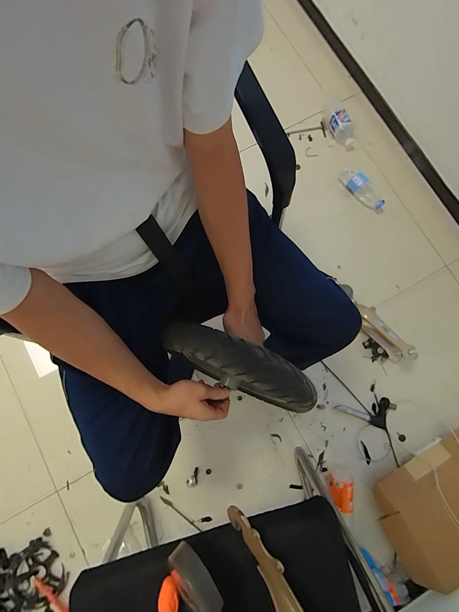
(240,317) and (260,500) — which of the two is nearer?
(240,317)

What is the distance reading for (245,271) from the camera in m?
0.423

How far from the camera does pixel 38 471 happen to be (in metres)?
0.902

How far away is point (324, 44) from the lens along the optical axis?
1154mm

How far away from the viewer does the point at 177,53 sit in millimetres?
236

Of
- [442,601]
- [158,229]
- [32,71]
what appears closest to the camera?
[32,71]

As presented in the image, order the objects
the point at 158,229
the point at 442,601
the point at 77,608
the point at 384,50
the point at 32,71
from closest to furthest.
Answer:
the point at 32,71 → the point at 158,229 → the point at 77,608 → the point at 442,601 → the point at 384,50

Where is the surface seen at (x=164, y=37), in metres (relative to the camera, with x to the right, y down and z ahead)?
(-0.055, -0.226, 0.225)

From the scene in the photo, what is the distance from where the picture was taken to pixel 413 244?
1.041 meters

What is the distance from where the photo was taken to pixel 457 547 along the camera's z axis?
69.5 cm

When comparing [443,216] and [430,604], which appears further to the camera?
[443,216]

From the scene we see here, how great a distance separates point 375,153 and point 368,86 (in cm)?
27.8

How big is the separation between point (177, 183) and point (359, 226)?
34.49 inches

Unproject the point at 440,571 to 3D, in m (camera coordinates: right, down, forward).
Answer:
(0.591, 0.745, 0.751)

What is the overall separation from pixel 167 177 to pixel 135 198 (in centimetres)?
6.7

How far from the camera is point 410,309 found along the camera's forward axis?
98.6 centimetres

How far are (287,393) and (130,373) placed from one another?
0.743 feet

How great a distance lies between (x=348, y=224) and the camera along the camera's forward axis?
3.411ft

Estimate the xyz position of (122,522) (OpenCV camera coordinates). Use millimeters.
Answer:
(-286, 579, 717)

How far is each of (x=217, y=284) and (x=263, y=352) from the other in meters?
0.161

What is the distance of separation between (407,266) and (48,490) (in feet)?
4.941

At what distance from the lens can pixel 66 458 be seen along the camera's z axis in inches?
35.72

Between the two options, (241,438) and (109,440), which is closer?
(109,440)
